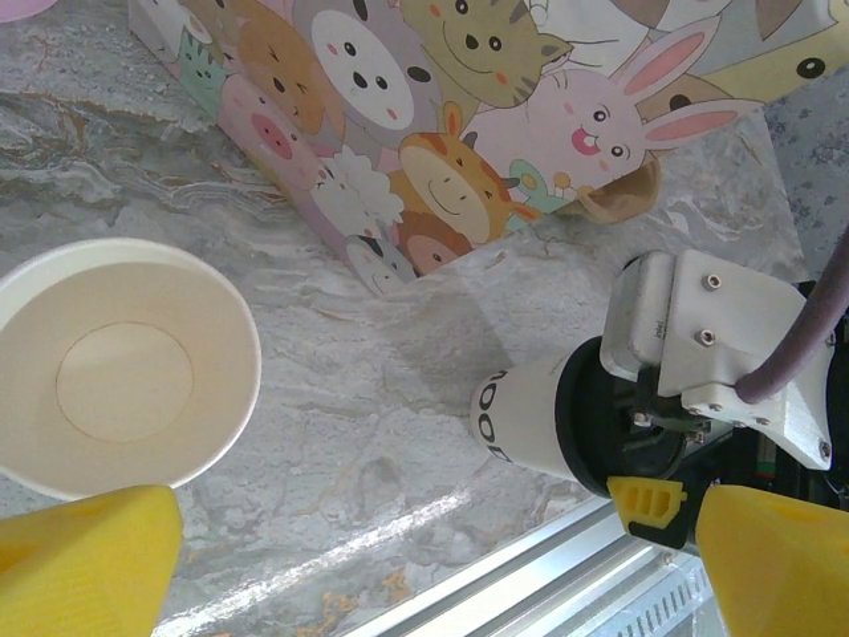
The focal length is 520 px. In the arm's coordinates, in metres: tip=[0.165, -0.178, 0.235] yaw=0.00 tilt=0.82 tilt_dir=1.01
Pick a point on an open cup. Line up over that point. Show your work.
Open cup: at (124, 365)
Going straight down, the gripper lands at: (234, 461)
Gap right in the image ≈ -0.059 m
Gap up in the image ≈ 0.048 m
Image right, in the arm's axes = (cos(yaw), sin(yaw)) = (cos(0.00), sin(0.00)) = (1.000, 0.000)
Image up, in the arm's axes = (-sin(yaw), cos(yaw)) = (0.000, 1.000)
Move = gap right × image right + gap up × image up = -0.059 × (1.000, 0.000) + 0.048 × (0.000, 1.000) = (-0.059, 0.048) m
Goal = tip + move = (0.165, -0.178) + (-0.059, 0.048) = (0.106, -0.130) m
Length of the move = √((-0.059)² + 0.048²) = 0.076 m
Lined up already (within 0.02 m)? 0.076 ≥ 0.02, so no
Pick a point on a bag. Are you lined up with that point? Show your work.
Bag: at (438, 120)
Going straight down, the gripper lands at: (234, 461)
Gap right in the image ≈ 0.038 m
Gap up in the image ≈ 0.129 m
Image right, in the arm's axes = (cos(yaw), sin(yaw)) = (cos(0.00), sin(0.00)) = (1.000, 0.000)
Image up, in the arm's axes = (-sin(yaw), cos(yaw)) = (0.000, 1.000)
Move = gap right × image right + gap up × image up = 0.038 × (1.000, 0.000) + 0.129 × (0.000, 1.000) = (0.038, 0.129) m
Goal = tip + move = (0.165, -0.178) + (0.038, 0.129) = (0.203, -0.049) m
Length of the move = √(0.038² + 0.129²) = 0.134 m
Lined up (within 0.02 m)? 0.134 ≥ 0.02, so no
